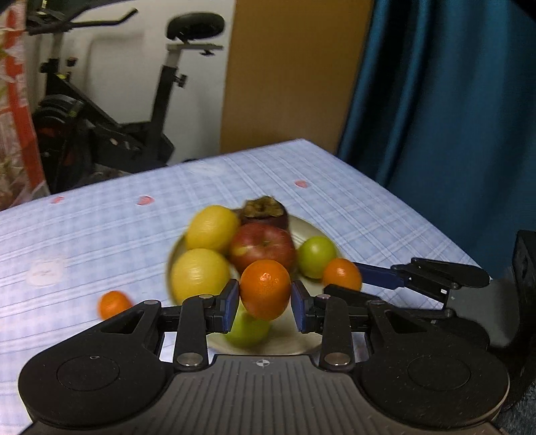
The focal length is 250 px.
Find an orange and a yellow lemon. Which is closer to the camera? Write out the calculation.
Orange: at (265, 281), depth ≈ 14.0 cm
Yellow lemon: at (200, 271), depth ≈ 20.3 cm
Comparison: 14.0 < 20.3
Closer to the camera: orange
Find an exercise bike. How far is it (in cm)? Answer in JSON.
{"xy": [79, 136], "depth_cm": 82.0}
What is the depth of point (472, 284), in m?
0.154
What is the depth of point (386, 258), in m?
0.320
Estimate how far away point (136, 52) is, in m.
0.867
